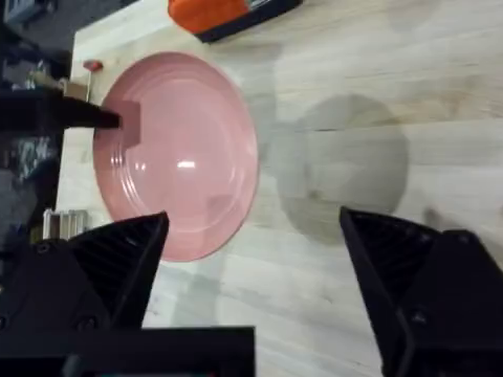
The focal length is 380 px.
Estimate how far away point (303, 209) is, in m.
0.510
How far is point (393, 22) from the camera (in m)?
0.450
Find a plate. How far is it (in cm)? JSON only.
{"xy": [175, 160], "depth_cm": 33.8}
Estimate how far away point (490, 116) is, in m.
0.375
